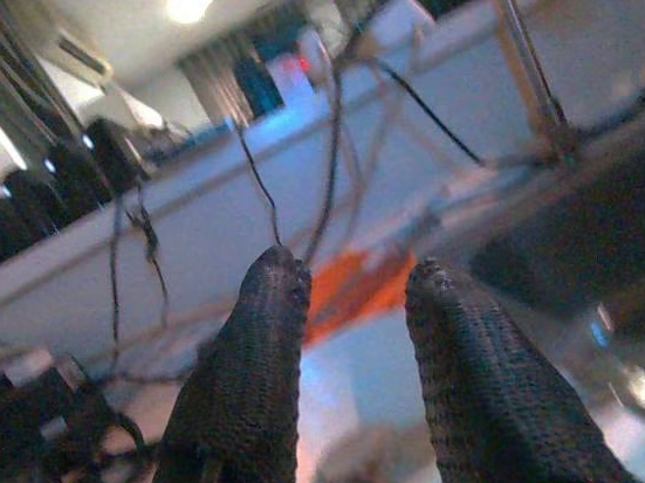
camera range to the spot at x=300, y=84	61.8 centimeters
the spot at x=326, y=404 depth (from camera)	28.7 centimeters
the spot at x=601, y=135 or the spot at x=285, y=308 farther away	the spot at x=601, y=135
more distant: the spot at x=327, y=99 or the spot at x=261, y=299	the spot at x=327, y=99
